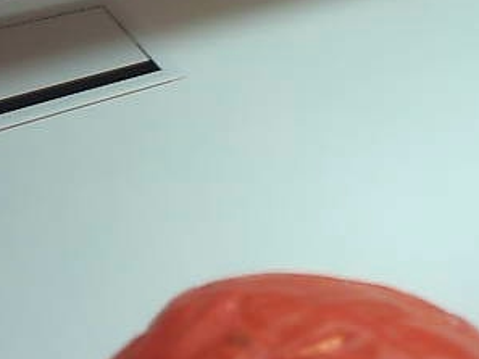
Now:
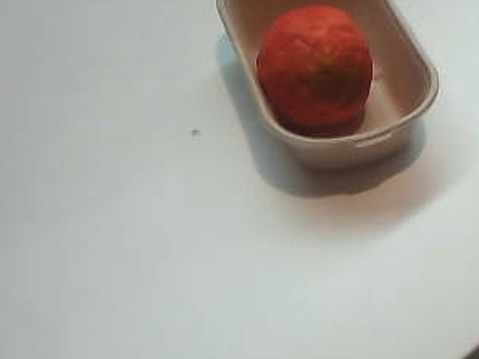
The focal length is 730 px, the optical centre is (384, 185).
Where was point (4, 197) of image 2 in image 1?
out of view
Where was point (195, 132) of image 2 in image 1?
out of view
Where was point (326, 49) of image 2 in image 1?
out of view
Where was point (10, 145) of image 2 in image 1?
out of view
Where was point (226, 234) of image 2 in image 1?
out of view
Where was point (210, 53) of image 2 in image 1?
out of view
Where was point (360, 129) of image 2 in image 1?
out of view
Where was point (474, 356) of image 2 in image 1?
out of view
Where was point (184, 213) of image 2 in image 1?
out of view
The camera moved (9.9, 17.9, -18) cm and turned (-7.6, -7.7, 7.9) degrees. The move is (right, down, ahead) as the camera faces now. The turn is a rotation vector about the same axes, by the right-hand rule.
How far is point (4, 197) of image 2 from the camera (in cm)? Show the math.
Match in image 1: out of view, so can't triangulate
Estimated depth ≈ 45.7 cm
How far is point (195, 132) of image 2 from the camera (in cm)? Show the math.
Match in image 1: out of view, so can't triangulate
Estimated depth ≈ 49.0 cm
